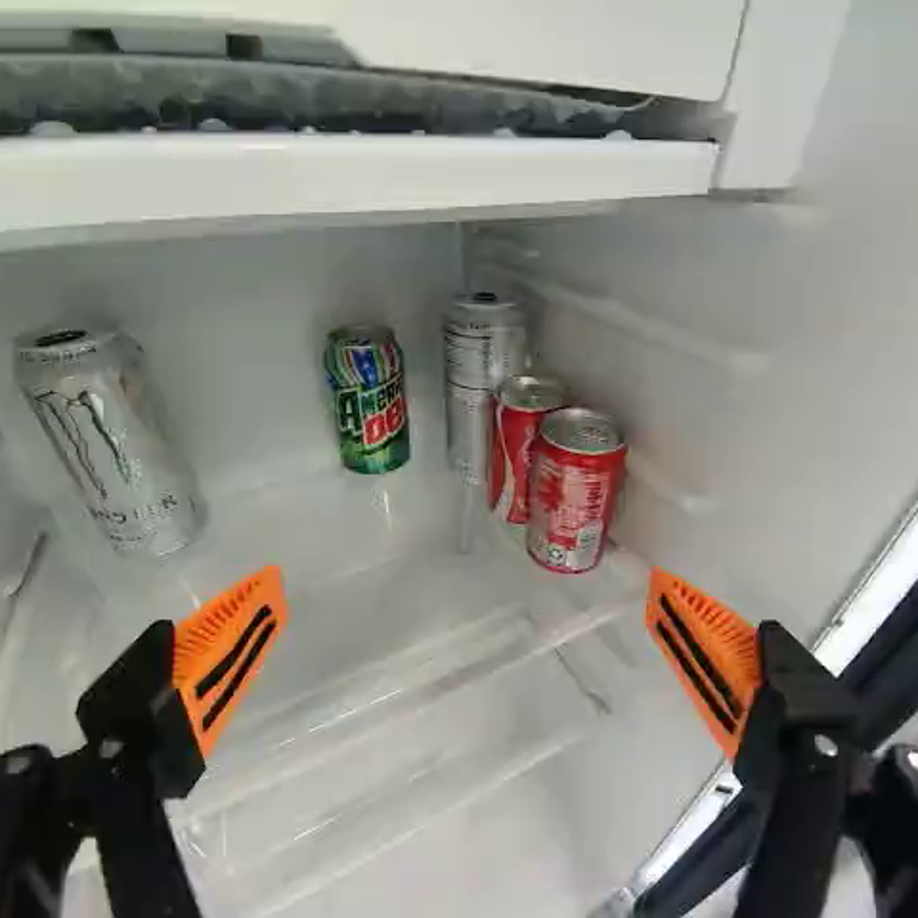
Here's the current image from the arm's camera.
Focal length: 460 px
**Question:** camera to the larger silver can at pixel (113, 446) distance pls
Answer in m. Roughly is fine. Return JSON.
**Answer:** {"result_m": 0.28}

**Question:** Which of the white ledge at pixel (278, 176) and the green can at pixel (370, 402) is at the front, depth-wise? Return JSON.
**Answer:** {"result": "white ledge"}

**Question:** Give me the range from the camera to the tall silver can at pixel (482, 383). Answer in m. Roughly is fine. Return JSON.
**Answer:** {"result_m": 0.35}

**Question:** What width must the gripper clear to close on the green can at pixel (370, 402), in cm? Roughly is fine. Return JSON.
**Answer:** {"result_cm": 6}

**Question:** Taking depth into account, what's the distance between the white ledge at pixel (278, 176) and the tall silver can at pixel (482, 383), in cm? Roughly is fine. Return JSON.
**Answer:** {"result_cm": 25}

